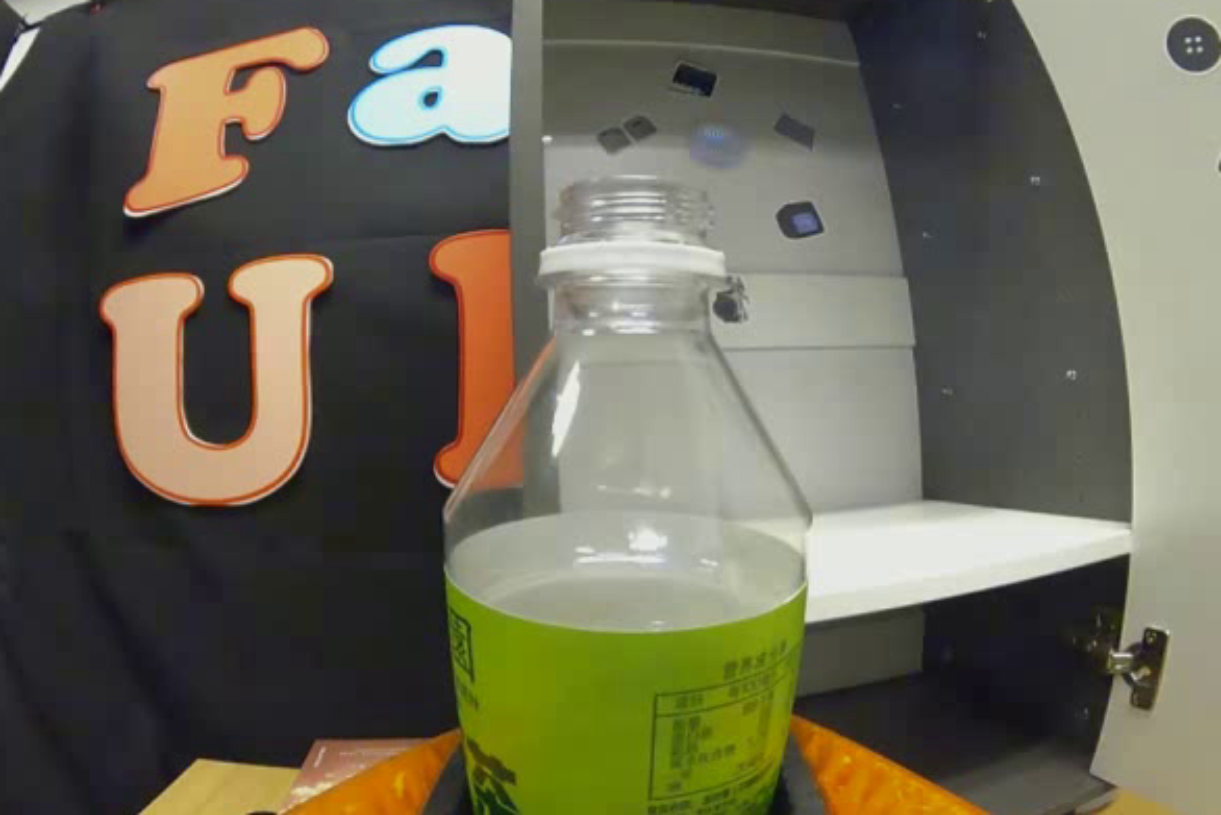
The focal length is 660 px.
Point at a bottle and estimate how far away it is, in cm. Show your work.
Position in the image: (628, 509)
Edge pixels: (446, 591), (803, 591)
Apparent size = 803 - 446 = 357 px
True size ≈ 5.6 cm
Depth = focal length × true size / apparent size = 660 × 5.6 / 357 = 10.4 cm
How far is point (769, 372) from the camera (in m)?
0.576
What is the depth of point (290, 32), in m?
0.687
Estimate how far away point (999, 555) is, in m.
0.303
